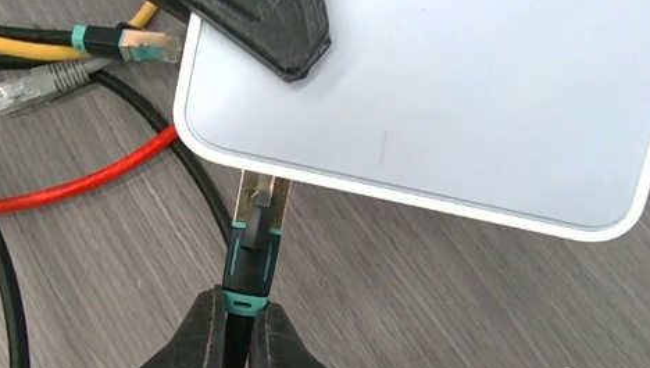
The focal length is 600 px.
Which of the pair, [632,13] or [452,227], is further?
[452,227]

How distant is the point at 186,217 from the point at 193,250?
15mm

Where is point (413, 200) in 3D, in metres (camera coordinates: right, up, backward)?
(0.018, -0.004, -0.127)

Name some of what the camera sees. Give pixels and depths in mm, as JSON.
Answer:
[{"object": "switch", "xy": [482, 63], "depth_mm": 129}]

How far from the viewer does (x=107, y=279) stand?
0.231m

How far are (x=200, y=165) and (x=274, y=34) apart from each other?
5.66 inches

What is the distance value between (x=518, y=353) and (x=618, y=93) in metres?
0.135

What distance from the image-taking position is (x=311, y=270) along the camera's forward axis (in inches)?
9.52

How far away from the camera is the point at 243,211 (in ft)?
0.439

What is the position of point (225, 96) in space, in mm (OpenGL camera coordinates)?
(-21, 18, -126)

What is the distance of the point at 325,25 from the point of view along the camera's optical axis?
12.1cm

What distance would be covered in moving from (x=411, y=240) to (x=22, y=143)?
6.82 inches

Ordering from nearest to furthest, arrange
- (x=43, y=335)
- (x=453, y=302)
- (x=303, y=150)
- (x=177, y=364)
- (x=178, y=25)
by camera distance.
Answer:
(x=177, y=364) → (x=303, y=150) → (x=43, y=335) → (x=453, y=302) → (x=178, y=25)

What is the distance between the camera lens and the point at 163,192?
250 mm

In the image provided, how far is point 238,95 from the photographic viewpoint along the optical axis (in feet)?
0.413

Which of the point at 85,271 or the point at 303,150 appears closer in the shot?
the point at 303,150

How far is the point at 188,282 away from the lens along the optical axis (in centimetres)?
23.4

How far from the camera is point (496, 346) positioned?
0.236 meters
